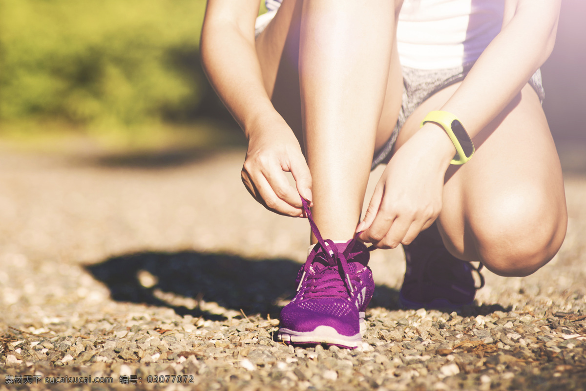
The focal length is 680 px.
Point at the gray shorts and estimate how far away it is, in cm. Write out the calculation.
Position in the image: (414, 90)
Endpoints: (255, 33), (541, 99)
Apparent size = √((541 − 255)² + (99 − 33)²) = 294 px
Physical size ≈ 38.1 cm
Depth = focal length × physical size ÷ apparent size = 680 × 38.1 ÷ 294 = 88.1 cm
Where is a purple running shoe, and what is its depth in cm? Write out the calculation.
Position in the image: (329, 294)
Endpoints: (315, 344), (355, 236)
Apparent size = √((355 − 315)² + (344 − 236)²) = 115 px
Physical size ≈ 12.3 cm
Depth = focal length × physical size ÷ apparent size = 680 × 12.3 ÷ 115 = 72.7 cm
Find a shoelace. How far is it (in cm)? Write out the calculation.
Position in the image: (330, 272)
Endpoints: (302, 197), (334, 295)
Apparent size = √((334 − 302)² + (295 − 197)²) = 103 px
Physical size ≈ 11.2 cm
Depth = focal length × physical size ÷ apparent size = 680 × 11.2 ÷ 103 = 73.9 cm
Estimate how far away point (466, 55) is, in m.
0.88
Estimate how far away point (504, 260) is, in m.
0.79
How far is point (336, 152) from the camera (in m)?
0.72
